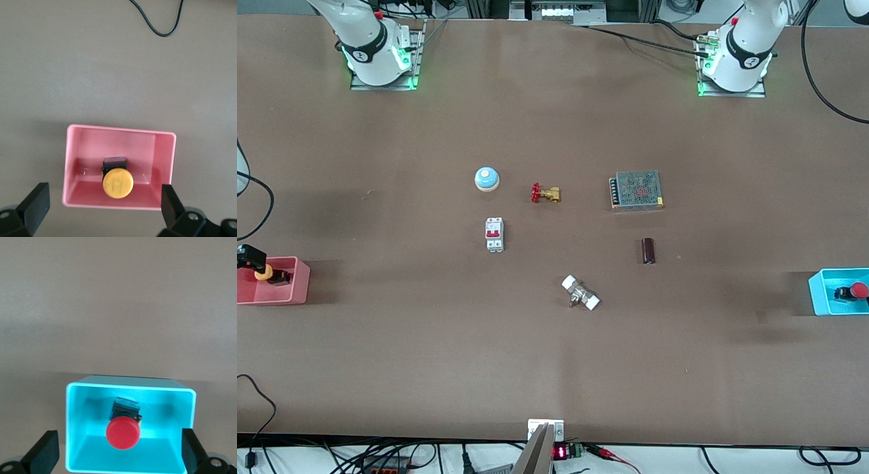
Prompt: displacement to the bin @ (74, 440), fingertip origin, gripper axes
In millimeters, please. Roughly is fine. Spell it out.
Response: left by sixty-four millimetres, down by fifty-one millimetres, forward by ninety millimetres

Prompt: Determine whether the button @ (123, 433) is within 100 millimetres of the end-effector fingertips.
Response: yes

